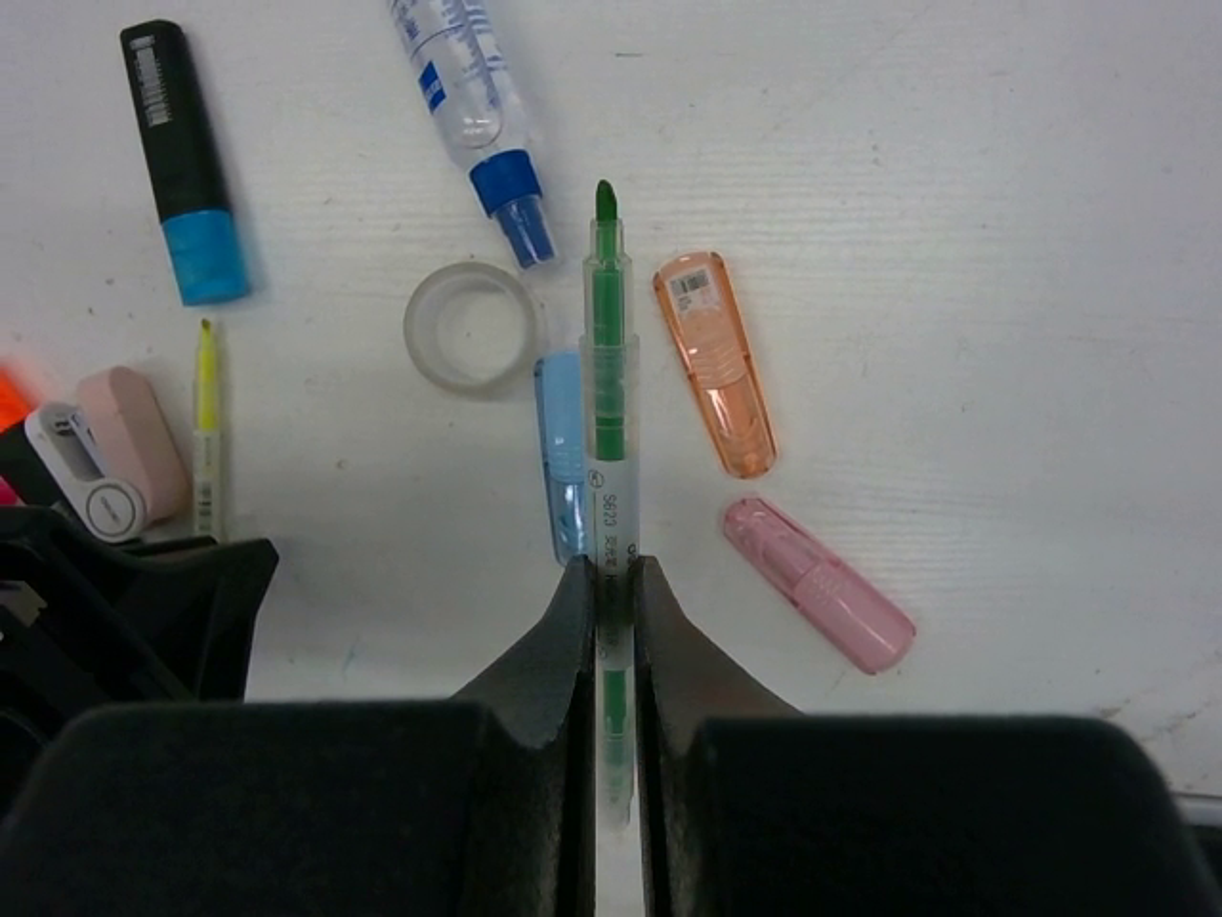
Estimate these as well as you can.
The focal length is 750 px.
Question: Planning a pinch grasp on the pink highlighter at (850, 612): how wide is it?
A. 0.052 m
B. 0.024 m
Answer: B

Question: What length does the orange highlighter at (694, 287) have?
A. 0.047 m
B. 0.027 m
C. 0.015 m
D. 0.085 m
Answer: D

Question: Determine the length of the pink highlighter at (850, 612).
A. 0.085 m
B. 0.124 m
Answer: A

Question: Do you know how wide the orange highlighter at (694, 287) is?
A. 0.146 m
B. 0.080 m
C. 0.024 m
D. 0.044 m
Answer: C

